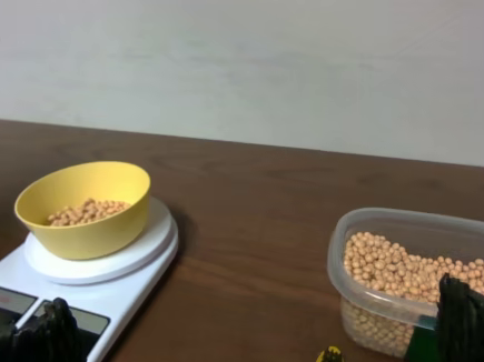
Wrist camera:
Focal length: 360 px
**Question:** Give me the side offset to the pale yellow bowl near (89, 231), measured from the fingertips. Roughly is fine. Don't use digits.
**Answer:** One hundred twenty-nine millimetres to the left.

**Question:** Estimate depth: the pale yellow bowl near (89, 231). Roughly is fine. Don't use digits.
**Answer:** Two hundred ninety-three millimetres.

